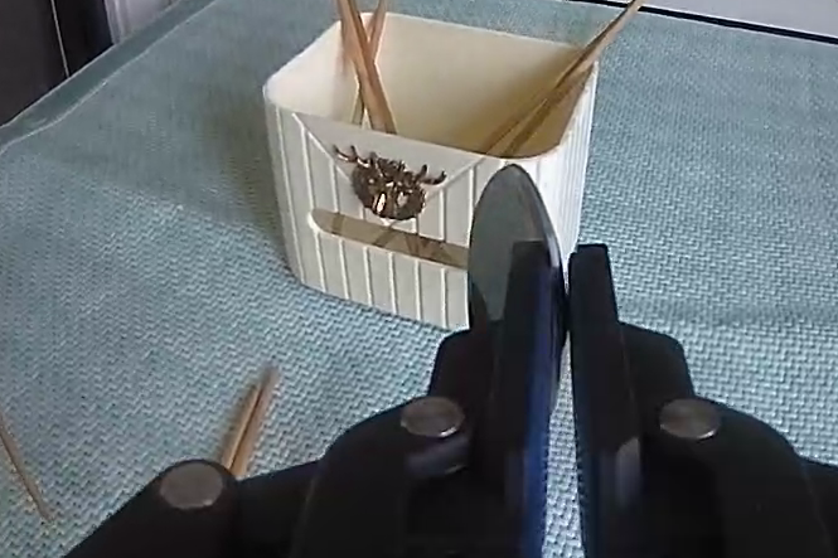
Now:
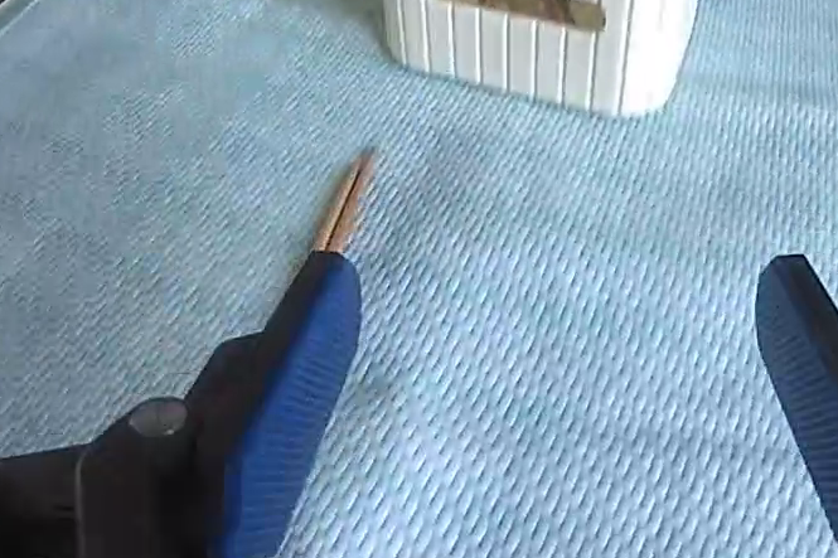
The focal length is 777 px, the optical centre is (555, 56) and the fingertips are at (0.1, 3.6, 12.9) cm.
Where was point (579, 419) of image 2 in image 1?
out of view
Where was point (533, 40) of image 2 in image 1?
[417, 274]
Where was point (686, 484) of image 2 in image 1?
out of view
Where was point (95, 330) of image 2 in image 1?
[34, 525]
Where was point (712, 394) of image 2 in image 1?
out of view
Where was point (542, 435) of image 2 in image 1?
out of view
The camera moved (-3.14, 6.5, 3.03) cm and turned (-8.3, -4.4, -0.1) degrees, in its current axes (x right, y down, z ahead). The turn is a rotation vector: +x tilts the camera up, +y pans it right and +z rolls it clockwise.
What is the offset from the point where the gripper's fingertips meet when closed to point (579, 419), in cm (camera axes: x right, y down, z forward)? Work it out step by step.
Match in image 1: out of view, so can't triangulate
Depth by eye ~ 25.8 cm
Right of the camera ~ 0.9 cm
Down from the camera ~ 13.1 cm
From the fingertips = (right, down, depth) - fingertips = (0.9, 13.1, 25.8) - (0.1, 3.6, 12.9) = (0.8, 9.5, 12.9) cm
Between the fingers? no
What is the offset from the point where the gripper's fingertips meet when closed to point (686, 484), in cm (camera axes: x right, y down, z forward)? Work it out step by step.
Match in image 1: out of view, so can't triangulate
Depth by eye ~ 23.6 cm
Right of the camera ~ 4.5 cm
Down from the camera ~ 14.8 cm
From the fingertips = (right, down, depth) - fingertips = (4.5, 14.8, 23.6) - (0.1, 3.6, 12.9) = (4.4, 11.2, 10.7) cm
Between the fingers? no
